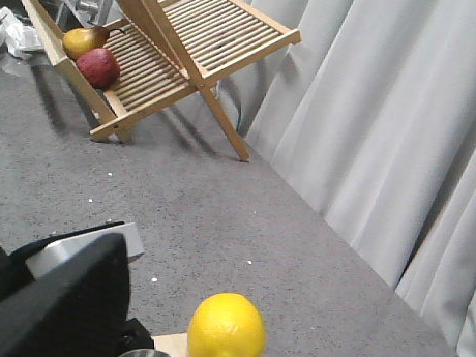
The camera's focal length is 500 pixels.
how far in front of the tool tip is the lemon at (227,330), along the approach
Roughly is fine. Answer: That'd be 23 centimetres.
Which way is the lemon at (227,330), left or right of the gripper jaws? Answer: It's left for the lemon at (227,330).
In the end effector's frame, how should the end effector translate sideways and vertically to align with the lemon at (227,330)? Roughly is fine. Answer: Move the gripper 7 centimetres left and 23 centimetres down.
